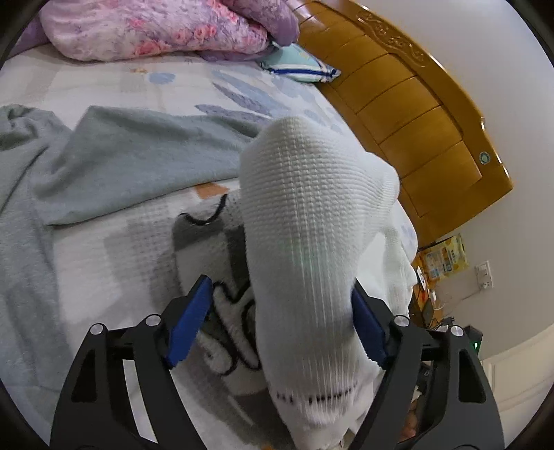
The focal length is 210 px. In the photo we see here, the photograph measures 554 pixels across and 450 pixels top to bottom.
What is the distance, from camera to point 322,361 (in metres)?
0.095

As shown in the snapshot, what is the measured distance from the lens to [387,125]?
694 millimetres

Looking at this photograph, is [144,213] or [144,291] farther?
[144,213]

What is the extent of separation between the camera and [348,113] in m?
0.781

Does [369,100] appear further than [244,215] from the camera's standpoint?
Yes

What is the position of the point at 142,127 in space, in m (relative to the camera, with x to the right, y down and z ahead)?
(-0.163, -0.112, 0.193)

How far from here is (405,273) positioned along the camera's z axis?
25.0 cm

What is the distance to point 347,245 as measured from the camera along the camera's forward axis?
0.310 feet

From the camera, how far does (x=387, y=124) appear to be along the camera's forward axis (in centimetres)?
69.2

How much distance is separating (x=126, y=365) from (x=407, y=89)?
105.0 cm

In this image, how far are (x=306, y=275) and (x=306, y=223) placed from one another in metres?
0.023

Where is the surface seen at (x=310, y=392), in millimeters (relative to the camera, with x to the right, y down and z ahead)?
(18, 102, 97)

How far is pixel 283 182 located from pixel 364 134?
2.714 ft

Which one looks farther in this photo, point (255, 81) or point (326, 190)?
point (255, 81)

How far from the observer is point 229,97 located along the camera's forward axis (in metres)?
0.397

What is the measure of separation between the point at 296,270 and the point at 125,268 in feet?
0.550

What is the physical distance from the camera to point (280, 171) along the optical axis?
9.3cm

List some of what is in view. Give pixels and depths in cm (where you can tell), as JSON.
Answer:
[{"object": "grey garment", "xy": [114, 162], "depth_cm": 17.0}, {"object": "bed", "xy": [103, 82]}]
